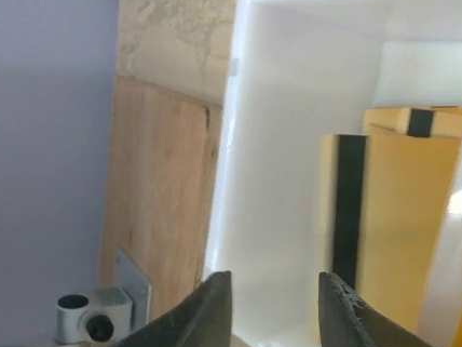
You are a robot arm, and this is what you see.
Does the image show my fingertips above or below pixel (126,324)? In the image, the fingertips are above pixel (126,324).
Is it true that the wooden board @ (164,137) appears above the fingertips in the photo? Yes.
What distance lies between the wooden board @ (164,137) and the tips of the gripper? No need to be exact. My estimate: 0.29 m.
